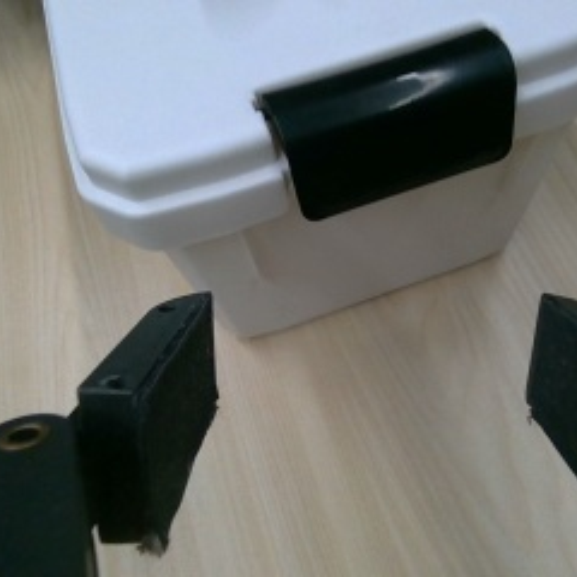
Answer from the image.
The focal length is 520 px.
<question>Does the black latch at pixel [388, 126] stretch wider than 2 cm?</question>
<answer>Yes</answer>
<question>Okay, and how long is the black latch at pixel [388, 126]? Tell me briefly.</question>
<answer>Estimated 6.7 cm.</answer>
